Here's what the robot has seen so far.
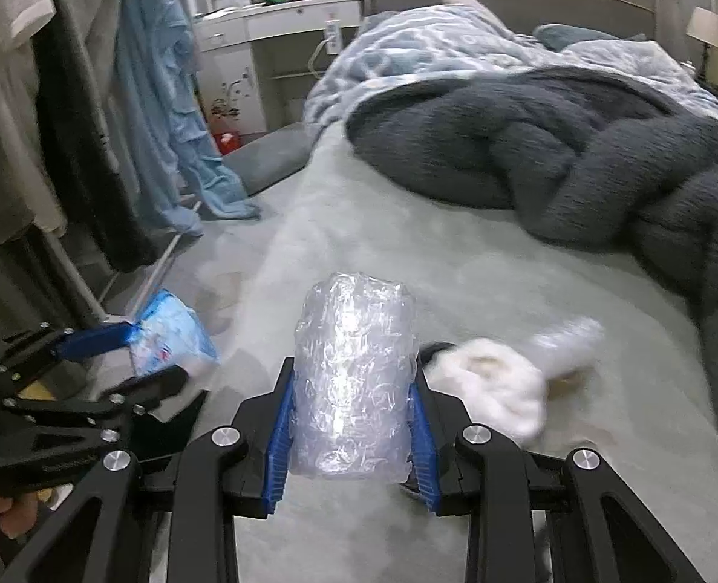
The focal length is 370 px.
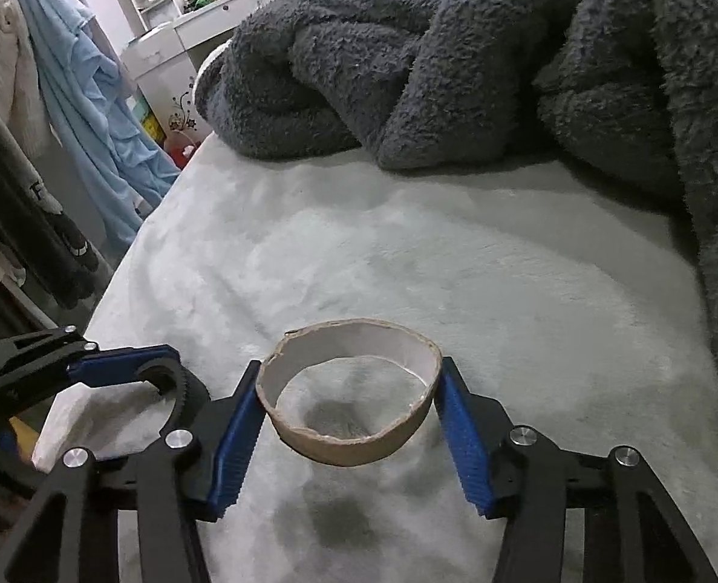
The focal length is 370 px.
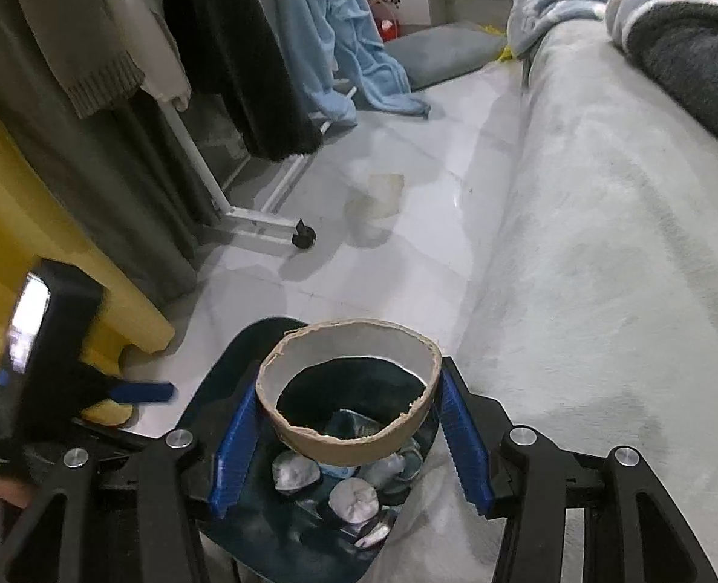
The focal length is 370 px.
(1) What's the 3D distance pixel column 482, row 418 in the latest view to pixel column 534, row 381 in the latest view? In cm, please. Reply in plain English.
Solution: approx 8.0 cm
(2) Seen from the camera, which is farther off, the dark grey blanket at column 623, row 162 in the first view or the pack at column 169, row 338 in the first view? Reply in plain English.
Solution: The dark grey blanket is more distant.
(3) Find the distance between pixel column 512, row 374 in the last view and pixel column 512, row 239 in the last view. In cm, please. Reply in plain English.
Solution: Roughly 11.8 cm.
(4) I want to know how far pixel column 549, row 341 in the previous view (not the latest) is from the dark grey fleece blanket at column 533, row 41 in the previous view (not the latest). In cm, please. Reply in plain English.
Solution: My estimate is 14.3 cm.
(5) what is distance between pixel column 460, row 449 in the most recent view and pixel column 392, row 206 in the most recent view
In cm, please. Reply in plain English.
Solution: About 75.5 cm.
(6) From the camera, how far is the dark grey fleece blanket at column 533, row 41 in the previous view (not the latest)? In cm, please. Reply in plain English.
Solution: It's roughly 13.8 cm from the lens.
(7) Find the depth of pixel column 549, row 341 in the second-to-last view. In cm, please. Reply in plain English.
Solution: I'd say 13.2 cm.
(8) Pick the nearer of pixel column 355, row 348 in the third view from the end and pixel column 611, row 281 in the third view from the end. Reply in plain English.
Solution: The closer one is pixel column 355, row 348 in the third view from the end.
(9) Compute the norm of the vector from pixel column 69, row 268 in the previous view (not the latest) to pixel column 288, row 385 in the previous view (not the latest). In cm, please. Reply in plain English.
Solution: The distance is about 64.3 cm.
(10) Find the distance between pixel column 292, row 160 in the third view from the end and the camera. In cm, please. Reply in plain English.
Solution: 139.5 cm.
